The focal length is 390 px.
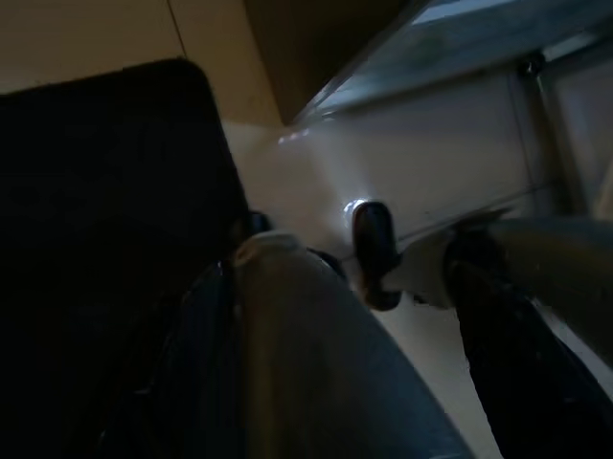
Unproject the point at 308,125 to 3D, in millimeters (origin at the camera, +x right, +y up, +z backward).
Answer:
(-1, 166, -629)

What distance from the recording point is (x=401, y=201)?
2.226ft

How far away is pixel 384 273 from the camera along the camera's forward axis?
1.913ft

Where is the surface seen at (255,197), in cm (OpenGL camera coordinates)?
(-8.6, 4.9, -61.5)

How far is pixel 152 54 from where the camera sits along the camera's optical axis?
22.52 inches

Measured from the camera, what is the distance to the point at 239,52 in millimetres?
600

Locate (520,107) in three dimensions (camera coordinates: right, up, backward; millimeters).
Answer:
(400, 230, -737)

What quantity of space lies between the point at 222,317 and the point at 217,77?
0.555 meters

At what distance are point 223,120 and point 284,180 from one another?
0.131m

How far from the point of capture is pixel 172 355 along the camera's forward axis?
0.242 ft

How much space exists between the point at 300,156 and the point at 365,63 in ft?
0.892

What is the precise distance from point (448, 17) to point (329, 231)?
1.286 ft

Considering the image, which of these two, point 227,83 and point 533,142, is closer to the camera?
point 227,83

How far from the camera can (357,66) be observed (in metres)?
0.375

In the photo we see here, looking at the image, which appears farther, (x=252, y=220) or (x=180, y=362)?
(x=252, y=220)

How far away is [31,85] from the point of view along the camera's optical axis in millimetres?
543

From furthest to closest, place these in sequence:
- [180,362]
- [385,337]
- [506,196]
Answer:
[506,196], [385,337], [180,362]

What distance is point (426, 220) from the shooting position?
693 millimetres

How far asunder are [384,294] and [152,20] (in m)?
0.533

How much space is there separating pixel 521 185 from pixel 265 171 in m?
0.493

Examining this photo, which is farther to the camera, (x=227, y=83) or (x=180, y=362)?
(x=227, y=83)

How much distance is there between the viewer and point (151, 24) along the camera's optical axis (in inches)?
22.43

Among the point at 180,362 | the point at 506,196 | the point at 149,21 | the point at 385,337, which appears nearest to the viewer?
the point at 180,362
